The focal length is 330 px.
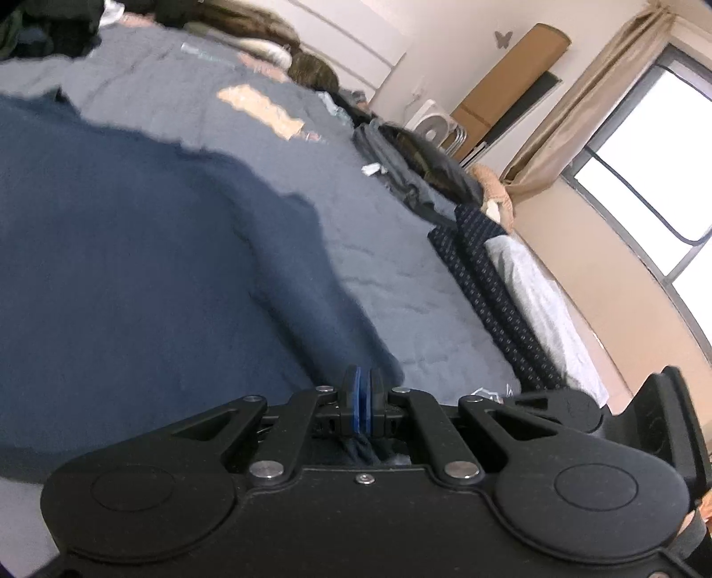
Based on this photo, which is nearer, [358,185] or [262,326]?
[262,326]

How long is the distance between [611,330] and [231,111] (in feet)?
5.161

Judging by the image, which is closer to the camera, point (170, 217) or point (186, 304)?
point (186, 304)

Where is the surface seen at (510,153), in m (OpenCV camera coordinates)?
(0.812, -0.785, 1.620)

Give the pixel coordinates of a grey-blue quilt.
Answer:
(401,267)

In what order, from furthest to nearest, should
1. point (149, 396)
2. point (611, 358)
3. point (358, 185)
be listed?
1. point (611, 358)
2. point (358, 185)
3. point (149, 396)

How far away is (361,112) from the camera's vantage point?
1097 millimetres

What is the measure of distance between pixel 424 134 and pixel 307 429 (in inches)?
73.19

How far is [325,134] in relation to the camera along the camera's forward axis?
2.420 ft

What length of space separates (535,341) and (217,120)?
584mm

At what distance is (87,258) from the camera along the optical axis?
0.148 m

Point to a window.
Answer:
[645,134]

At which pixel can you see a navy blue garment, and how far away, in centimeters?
(134, 267), 17.1 centimeters

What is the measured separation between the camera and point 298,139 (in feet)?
1.940

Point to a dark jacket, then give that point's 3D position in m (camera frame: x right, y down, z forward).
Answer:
(423,169), at (0.133, -0.282, 0.712)

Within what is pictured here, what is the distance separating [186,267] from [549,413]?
0.864 ft

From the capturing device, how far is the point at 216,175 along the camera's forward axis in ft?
0.943

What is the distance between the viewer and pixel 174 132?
32.3cm

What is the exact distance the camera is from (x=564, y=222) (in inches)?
55.06

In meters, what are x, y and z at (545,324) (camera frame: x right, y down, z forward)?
(0.275, 0.046, 0.454)

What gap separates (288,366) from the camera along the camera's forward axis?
210 millimetres
